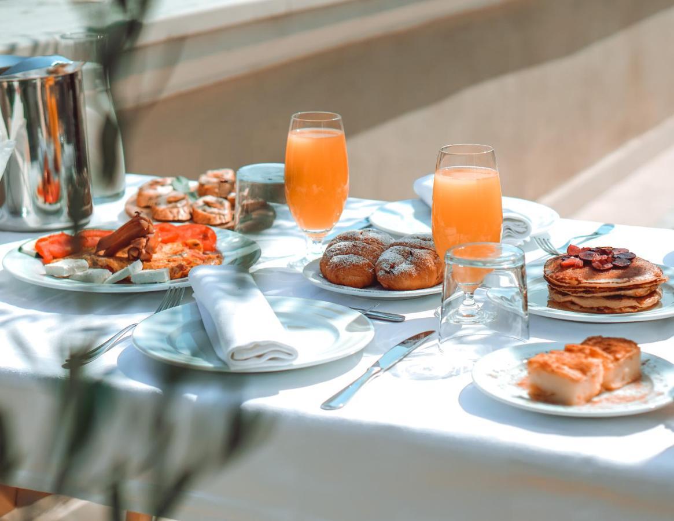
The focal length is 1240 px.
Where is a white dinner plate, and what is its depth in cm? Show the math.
Pixel: (293, 312)
Edges: (135, 341), (373, 329)
Span in the image = sqrt((373 - 135)^2 + (341 - 329)^2) = 238 px
Actual span: about 25.0 cm
Distance = focal length * actual span / span in the image = 1240 * 25.0 / 238 = 130.3 cm
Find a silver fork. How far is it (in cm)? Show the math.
Pixel: (113, 340)
Edges: (64, 367), (184, 290)
Span in the image = sqrt((184 - 64)^2 + (367 - 290)^2) = 143 px
Actual span: about 14.6 cm
Distance = focal length * actual span / span in the image = 1240 * 14.6 / 143 = 126.6 cm
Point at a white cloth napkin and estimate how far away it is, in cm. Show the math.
Pixel: (511, 217)
Edges: (413, 184), (530, 233)
Span in the image = sqrt((530 - 413)^2 + (233 - 184)^2) = 127 px
Actual span: about 16.7 cm
Distance = focal length * actual span / span in the image = 1240 * 16.7 / 127 = 163.1 cm
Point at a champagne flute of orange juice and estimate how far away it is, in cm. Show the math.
Pixel: (467, 212)
Edges: (466, 146), (467, 322)
Span in the image = sqrt((467 - 466)^2 + (322 - 146)^2) = 176 px
Actual span: about 20.9 cm
Distance = focal length * actual span / span in the image = 1240 * 20.9 / 176 = 147.2 cm
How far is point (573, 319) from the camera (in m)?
1.33
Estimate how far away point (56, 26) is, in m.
0.64
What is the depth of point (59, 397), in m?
0.67
